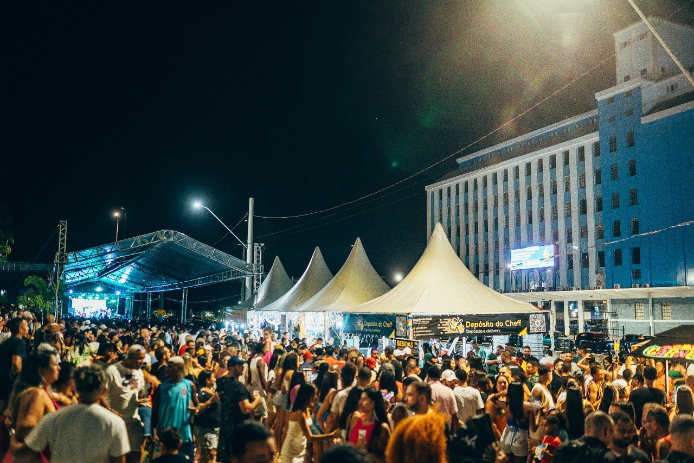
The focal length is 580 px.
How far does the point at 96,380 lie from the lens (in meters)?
4.16

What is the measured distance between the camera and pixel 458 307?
14883 mm

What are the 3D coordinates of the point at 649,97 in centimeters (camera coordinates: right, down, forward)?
(2382, -1055, 4550)

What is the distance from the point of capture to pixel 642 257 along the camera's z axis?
144 feet

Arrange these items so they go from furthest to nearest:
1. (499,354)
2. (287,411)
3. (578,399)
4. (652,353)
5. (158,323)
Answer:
(158,323), (499,354), (652,353), (287,411), (578,399)

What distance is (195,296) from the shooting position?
6091 centimetres

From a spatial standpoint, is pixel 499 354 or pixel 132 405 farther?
pixel 499 354

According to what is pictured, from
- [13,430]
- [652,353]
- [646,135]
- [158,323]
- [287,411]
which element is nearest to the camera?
[13,430]

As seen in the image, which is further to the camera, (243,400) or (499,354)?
(499,354)

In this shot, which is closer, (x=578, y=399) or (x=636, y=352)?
(x=578, y=399)

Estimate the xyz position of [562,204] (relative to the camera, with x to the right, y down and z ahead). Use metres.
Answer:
(20.80, -2.62, 55.72)

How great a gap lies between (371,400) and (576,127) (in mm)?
58366

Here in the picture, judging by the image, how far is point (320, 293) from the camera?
2109 centimetres

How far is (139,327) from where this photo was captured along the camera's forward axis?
2247 centimetres

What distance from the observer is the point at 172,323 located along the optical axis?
3128cm

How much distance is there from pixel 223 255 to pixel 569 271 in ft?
116

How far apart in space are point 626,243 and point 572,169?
11433 mm

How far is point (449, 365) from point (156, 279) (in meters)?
40.1

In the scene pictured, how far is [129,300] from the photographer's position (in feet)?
208

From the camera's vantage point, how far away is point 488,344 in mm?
17172

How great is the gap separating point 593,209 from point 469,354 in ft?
146

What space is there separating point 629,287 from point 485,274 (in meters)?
21.5

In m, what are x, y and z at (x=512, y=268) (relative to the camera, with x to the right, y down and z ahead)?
(15.19, 3.39, 53.12)
